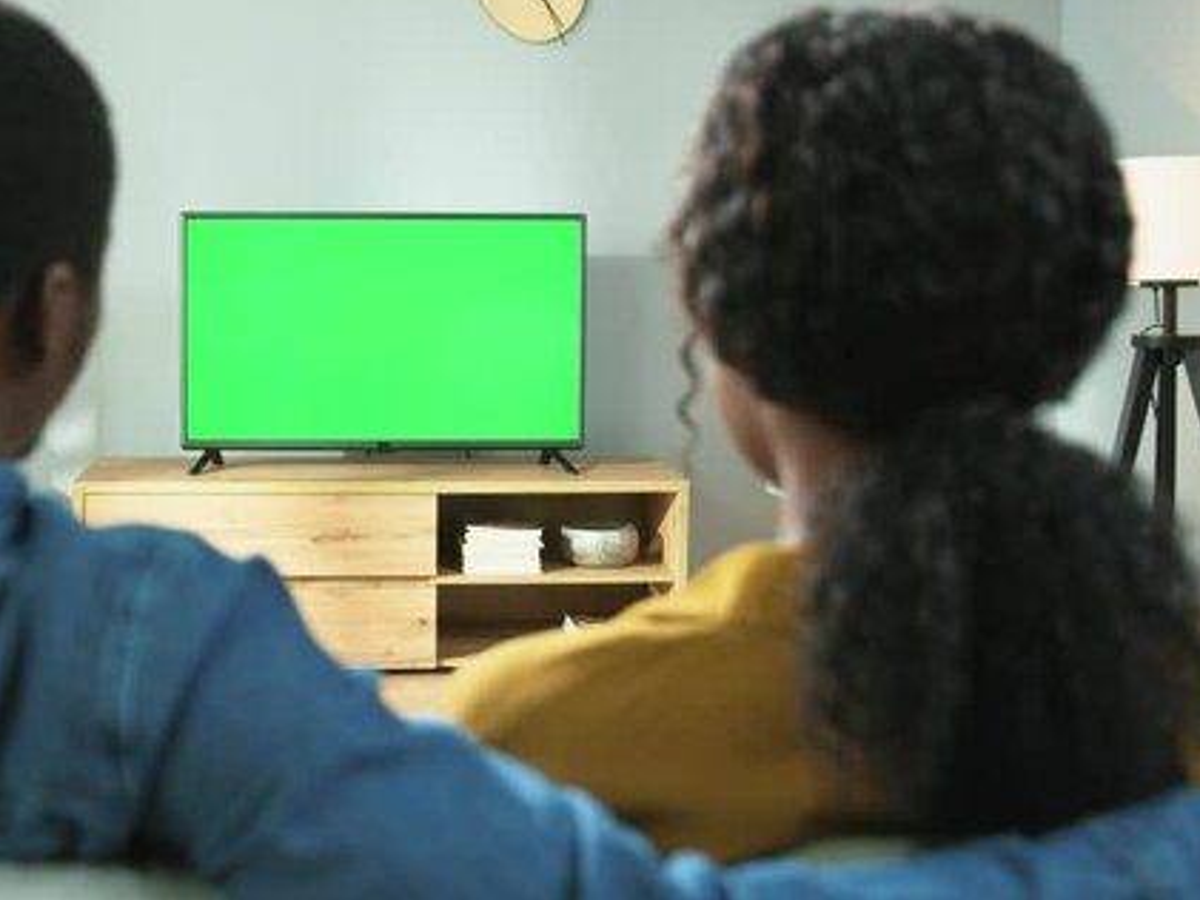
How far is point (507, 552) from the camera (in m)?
4.113
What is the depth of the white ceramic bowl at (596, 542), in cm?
416.0
